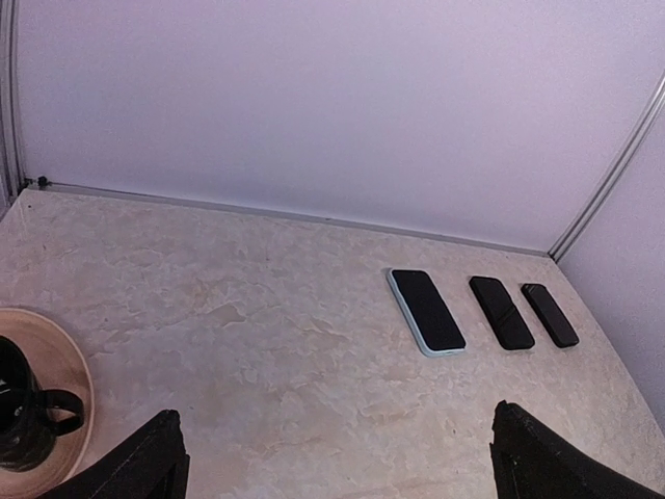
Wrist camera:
1. How far the fingers are from the phone at (437, 335)?
40.1 cm.
